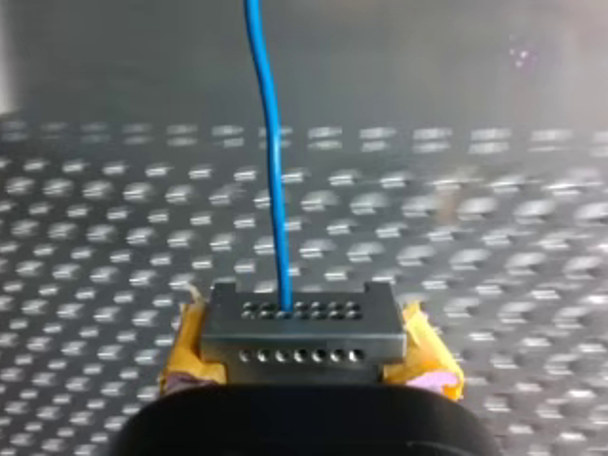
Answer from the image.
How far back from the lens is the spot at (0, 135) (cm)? approx. 25.4 cm
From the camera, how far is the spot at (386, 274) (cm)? approx. 23.0 cm
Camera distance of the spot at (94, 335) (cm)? approx. 27.3 cm
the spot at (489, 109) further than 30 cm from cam no
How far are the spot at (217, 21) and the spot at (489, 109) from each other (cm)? approx. 10.5 cm
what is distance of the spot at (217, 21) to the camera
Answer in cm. approx. 21.8 cm
